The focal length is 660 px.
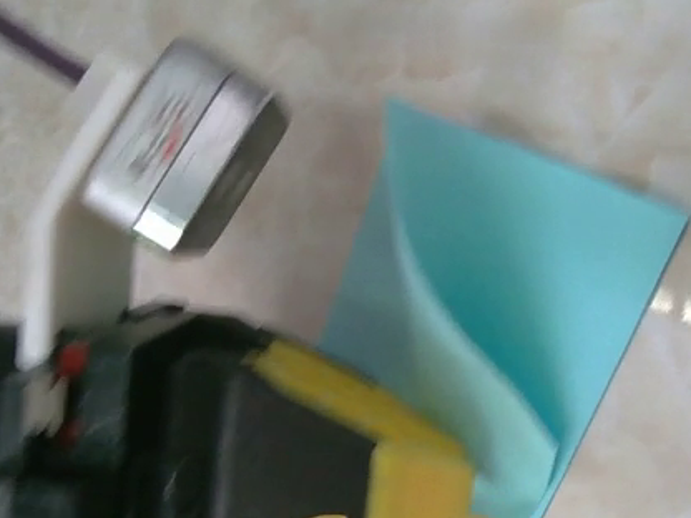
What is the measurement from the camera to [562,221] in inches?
6.31

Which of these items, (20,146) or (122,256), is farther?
(20,146)

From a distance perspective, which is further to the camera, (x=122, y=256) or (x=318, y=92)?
(x=318, y=92)

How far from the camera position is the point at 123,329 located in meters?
0.142

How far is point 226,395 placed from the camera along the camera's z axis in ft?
0.437

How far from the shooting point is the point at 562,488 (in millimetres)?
154

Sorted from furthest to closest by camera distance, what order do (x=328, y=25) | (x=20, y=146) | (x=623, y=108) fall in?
(x=20, y=146), (x=328, y=25), (x=623, y=108)

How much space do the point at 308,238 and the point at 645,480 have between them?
0.436 ft

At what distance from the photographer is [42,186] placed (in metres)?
0.404

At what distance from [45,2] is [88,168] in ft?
1.134

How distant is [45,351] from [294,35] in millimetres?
156

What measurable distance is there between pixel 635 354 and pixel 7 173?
1.401 ft

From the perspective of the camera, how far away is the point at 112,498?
0.391 ft

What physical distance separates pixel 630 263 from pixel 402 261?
69 millimetres

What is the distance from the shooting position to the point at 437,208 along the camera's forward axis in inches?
7.45

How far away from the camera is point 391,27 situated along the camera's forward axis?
208 mm

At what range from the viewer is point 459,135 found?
7.32 inches

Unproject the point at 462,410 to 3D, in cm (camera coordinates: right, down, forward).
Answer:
(3.2, 4.2, 17.5)

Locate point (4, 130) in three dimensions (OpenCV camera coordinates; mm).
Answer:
(-228, -86, 460)

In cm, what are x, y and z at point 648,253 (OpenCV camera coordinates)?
(6.9, -0.1, 14.4)

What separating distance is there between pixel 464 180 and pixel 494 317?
0.040 m

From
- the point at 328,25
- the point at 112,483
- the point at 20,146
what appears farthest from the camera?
the point at 20,146

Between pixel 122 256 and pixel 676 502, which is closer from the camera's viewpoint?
pixel 676 502
